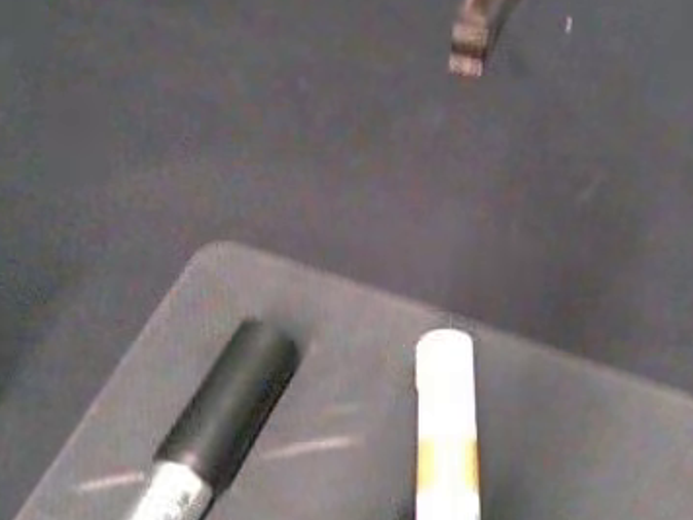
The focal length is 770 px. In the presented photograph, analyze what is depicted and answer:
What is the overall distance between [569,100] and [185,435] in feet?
0.615

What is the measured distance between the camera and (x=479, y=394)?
210 millimetres

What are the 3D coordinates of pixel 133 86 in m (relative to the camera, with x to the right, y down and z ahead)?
(-0.079, -0.065, 0.300)

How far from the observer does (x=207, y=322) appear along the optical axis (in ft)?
0.755

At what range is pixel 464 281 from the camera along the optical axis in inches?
9.29

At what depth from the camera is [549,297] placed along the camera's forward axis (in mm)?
231

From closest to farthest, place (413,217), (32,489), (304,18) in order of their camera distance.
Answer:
(32,489)
(413,217)
(304,18)

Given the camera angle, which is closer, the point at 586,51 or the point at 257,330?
the point at 257,330

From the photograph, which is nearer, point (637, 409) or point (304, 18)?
point (637, 409)

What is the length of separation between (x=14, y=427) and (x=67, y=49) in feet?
0.542

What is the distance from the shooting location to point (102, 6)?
33.2 centimetres

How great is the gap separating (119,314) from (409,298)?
0.284 feet

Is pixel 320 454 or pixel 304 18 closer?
pixel 320 454

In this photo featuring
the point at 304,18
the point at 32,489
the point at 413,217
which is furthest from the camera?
the point at 304,18

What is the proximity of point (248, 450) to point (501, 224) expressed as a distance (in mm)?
109

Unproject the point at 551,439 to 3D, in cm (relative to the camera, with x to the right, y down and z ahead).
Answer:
(5.6, 4.8, 20.1)

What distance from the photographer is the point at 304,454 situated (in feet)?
0.663

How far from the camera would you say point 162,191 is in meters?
0.265

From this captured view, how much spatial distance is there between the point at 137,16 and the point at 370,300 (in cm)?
17.2

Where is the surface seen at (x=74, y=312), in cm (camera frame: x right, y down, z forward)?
(-8.0, 1.6, 23.5)

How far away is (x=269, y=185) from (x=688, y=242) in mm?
140

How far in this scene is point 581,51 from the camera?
0.305 metres

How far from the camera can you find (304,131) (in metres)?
0.282
